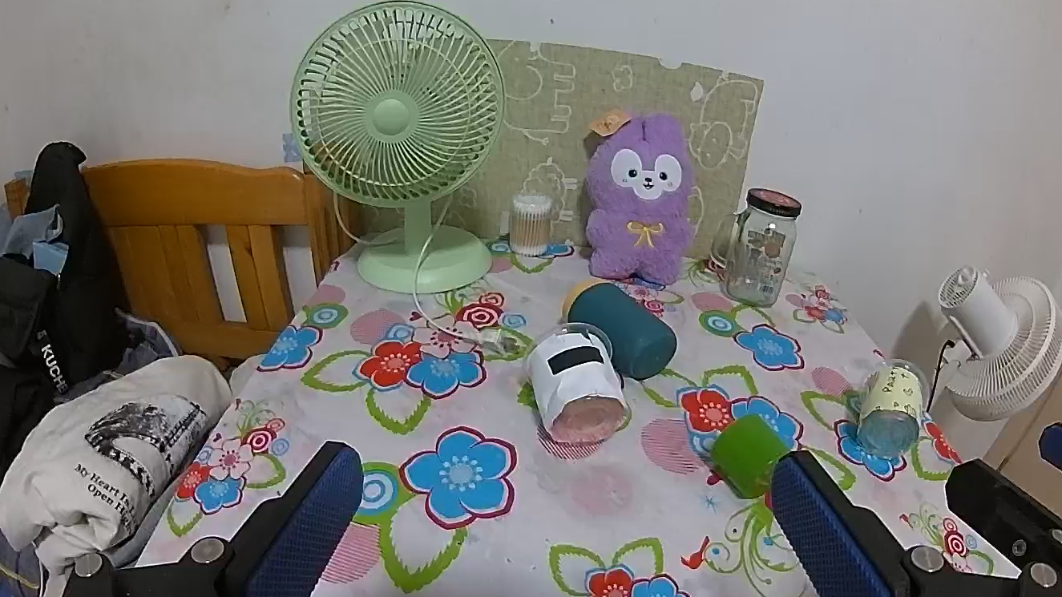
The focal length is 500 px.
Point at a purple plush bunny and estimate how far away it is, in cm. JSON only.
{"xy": [643, 207], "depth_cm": 59.1}
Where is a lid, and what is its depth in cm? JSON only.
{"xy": [774, 203], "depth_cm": 55.0}
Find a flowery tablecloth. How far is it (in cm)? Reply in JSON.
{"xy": [477, 555], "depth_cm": 28.1}
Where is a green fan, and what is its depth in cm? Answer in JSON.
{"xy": [399, 130], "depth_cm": 42.0}
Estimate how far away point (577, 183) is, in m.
0.674
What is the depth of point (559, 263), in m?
0.661
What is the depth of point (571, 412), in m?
0.348
